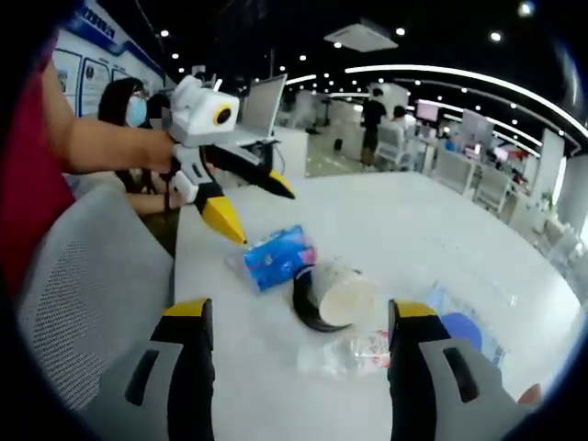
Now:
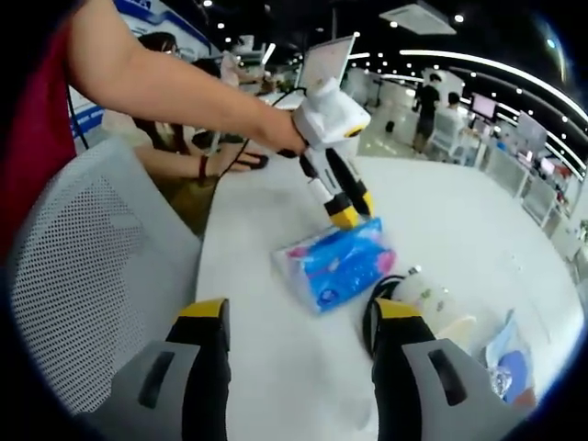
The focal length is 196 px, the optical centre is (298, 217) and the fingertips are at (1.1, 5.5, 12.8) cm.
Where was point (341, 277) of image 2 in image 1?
[274, 268]
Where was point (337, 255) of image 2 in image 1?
[269, 252]
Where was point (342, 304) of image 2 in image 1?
[276, 287]
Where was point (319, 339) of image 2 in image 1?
[261, 311]
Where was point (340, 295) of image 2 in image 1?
[274, 280]
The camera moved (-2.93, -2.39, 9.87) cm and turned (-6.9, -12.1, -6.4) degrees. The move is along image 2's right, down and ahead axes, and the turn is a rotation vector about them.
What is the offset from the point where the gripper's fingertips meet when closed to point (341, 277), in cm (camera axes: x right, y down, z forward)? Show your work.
Match in image 1: (274, 268)
Lens distortion: small
Corrected for the turn = (274, 268) rotated by (6.9, 12.1, 6.4) degrees = (312, 243)
Disparity in y = 243 - 277 = -34 px
Pixels from centre = 243 - 217 = 26 px
Depth = (focal length * move down - pixels from centre * move ahead) / disparity = (196 * (-2.39) - 26 * 9.87) / (-34) = (-468.44 - 256.62) / (-34) = -725.06 / (-34) = 21.3 cm
Right of the camera ~ 5.0 cm
Down from the camera ~ 7.0 cm
From the fingertips = (right, down, depth) - fingertips = (5.0, 7.0, 21.3) - (1.1, 5.5, 12.8) = (3.9, 1.5, 8.5) cm
Would closing now pinch that exact spot? no
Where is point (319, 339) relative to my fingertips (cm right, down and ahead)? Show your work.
Match in image 1: (261, 311)
Lens distortion: too large to triangulate
Estimated depth ~ 16.3 cm
Right of the camera ~ 2.1 cm
Down from the camera ~ 12.0 cm
From the fingertips = (right, down, depth) - fingertips = (2.1, 12.0, 16.3) - (1.1, 5.5, 12.8) = (1.0, 6.5, 3.5) cm
Would closing now pinch that exact spot? no
